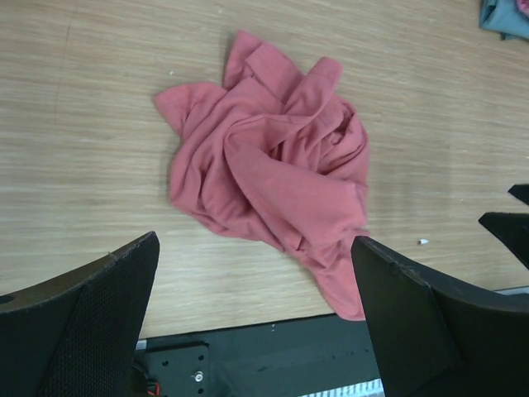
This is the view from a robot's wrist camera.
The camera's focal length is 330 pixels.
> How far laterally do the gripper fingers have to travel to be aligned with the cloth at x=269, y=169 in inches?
0.3 inches to the right
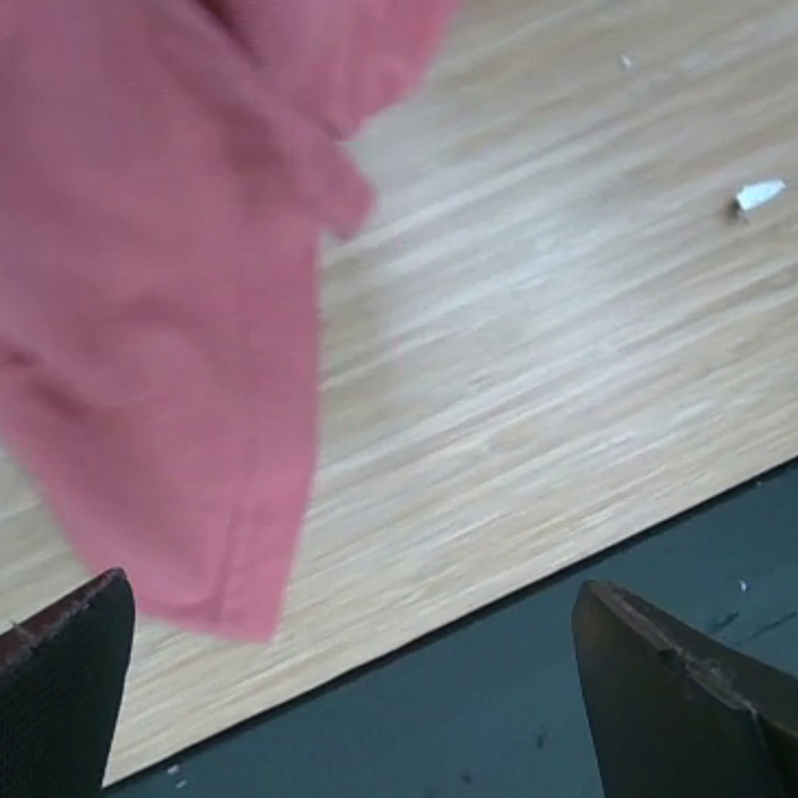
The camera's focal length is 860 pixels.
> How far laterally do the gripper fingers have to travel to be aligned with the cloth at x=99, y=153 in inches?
2.8 inches to the left
